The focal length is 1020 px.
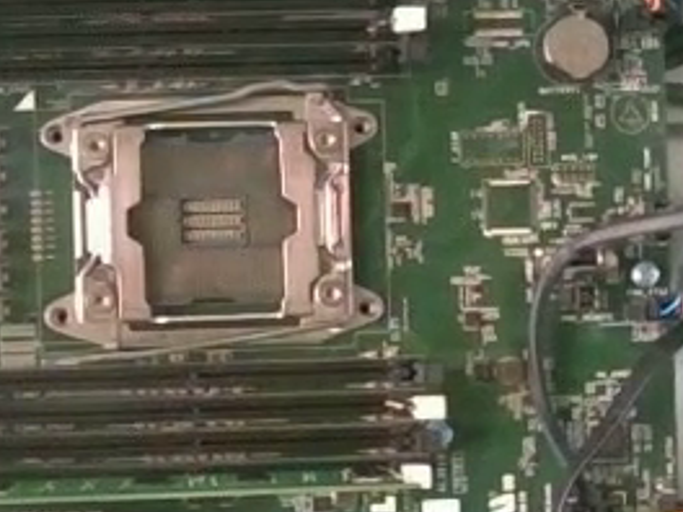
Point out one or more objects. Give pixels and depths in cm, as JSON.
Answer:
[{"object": "socket", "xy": [210, 218], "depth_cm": 31.4}, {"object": "thin green strip", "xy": [179, 482], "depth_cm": 30.5}]

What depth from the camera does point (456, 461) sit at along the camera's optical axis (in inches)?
12.92

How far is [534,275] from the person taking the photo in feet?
1.095

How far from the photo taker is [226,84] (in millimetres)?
317

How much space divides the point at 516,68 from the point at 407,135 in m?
0.041

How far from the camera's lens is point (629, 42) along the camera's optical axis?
0.340m

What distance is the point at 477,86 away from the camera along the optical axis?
1.090 ft

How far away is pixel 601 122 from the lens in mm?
338

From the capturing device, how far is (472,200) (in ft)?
1.086

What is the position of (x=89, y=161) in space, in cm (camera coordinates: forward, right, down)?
(30.6, -7.7, -2.9)

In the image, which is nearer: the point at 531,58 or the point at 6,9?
the point at 6,9

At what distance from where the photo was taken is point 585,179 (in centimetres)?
33.7

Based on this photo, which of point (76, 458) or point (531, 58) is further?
point (531, 58)

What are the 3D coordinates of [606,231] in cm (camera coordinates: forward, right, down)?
(30.9, 7.5, -0.7)

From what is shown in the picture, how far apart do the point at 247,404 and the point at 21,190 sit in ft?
0.317

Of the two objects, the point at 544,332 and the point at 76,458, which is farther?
the point at 544,332

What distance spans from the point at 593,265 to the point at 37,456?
18.1 cm

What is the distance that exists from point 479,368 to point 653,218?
70mm
